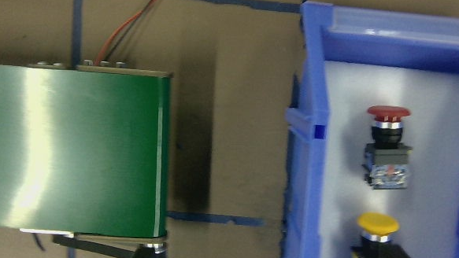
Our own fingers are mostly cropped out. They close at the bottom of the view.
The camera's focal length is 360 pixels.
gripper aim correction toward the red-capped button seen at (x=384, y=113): 12.9 cm to the right; 4.8 cm up
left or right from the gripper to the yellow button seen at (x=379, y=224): right
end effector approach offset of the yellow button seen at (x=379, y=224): 21.0 cm
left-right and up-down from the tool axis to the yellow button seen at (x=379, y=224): 13.3 cm to the right; 6.7 cm down
